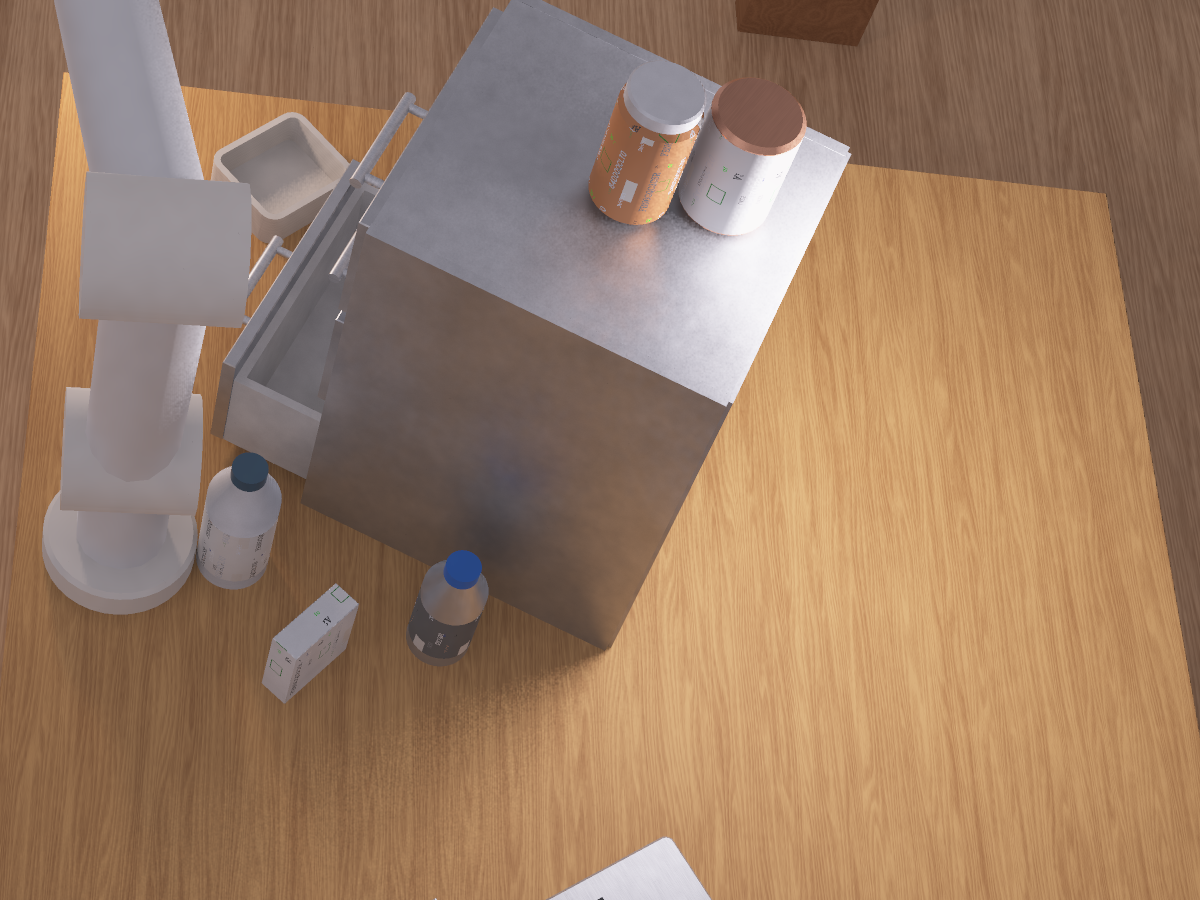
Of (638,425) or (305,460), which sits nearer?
(638,425)

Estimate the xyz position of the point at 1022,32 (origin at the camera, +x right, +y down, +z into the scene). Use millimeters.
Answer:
(639, -631, 3764)

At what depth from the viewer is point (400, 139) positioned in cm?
243.6

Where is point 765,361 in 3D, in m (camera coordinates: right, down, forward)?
(0.159, -0.085, 2.394)

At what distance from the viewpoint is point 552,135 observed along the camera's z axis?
195.2 cm

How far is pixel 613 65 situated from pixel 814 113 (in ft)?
5.312

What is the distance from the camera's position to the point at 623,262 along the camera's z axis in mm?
1903

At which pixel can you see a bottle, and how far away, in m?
(238,523), 2.050 m

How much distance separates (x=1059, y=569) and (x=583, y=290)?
68.4 centimetres

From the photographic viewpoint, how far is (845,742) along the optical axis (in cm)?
219.7

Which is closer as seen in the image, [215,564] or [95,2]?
[95,2]

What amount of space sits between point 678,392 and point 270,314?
45.0cm

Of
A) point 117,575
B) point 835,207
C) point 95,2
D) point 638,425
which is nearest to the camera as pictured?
point 95,2

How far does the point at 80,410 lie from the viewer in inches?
76.94

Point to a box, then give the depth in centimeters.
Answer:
[309, 643], 203.6 centimeters

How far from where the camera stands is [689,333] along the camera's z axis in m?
1.882

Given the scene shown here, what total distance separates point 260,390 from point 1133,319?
1.746 m

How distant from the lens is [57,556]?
2081mm

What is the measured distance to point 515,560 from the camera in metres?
2.134
